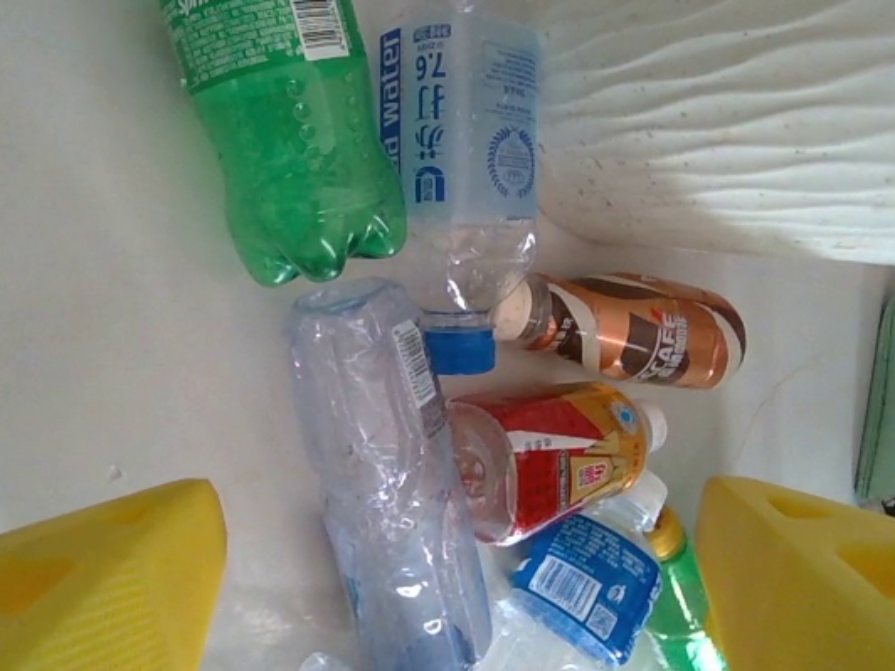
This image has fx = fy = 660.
Question: Right or left: which direction should I push the white cap at 658,426 to widen its gap from the photo's centre line?
Answer: right

Question: To move the white cap at 658,426 away from the middle of the image, do I slide it left or right?
Answer: right

